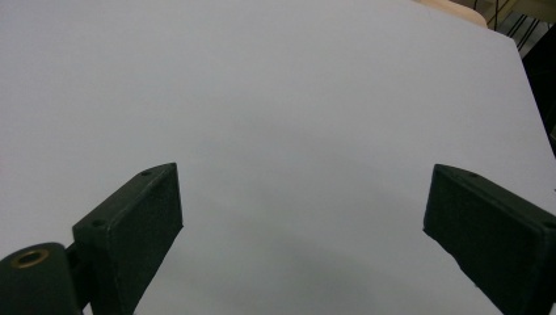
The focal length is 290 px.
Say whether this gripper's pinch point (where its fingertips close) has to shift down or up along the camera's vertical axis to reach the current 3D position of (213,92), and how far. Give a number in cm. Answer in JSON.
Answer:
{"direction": "up", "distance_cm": 4.8}

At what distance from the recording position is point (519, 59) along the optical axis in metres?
0.302

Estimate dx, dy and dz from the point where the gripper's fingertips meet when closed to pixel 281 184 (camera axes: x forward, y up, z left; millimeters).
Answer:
(46, -9, 7)

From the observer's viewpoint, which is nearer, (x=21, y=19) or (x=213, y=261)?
(x=213, y=261)

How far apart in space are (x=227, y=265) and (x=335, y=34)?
213 millimetres

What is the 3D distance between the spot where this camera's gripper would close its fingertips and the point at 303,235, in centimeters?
4.7

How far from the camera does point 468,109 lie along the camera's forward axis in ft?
0.765

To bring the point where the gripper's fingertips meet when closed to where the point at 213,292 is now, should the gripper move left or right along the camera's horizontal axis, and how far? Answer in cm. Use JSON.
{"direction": "left", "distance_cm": 3.7}

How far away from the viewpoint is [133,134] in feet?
0.513

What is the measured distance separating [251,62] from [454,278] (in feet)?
0.605

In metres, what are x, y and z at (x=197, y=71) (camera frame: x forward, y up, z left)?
(0.192, 0.058, 0.054)

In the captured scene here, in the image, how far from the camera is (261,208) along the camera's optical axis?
0.487 feet

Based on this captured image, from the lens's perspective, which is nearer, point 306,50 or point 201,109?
point 201,109

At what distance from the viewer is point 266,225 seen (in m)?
0.144

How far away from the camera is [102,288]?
60 millimetres

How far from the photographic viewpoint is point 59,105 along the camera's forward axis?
6.18 inches

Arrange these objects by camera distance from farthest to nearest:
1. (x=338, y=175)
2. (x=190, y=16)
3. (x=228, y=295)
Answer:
1. (x=190, y=16)
2. (x=338, y=175)
3. (x=228, y=295)

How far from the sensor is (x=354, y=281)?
0.450 feet

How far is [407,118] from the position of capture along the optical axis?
21.0 cm

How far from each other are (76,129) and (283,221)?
0.121m

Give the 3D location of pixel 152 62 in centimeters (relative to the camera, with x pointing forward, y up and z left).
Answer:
(18.9, 6.3, 8.3)

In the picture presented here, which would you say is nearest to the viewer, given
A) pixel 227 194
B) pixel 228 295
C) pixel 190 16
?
pixel 228 295

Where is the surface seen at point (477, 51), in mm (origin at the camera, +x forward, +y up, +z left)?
(290, 108, -206)

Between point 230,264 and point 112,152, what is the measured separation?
0.084 m

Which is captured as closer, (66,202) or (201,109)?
(66,202)

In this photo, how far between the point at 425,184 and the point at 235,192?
0.120 m

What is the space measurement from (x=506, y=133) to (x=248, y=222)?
22.2 cm
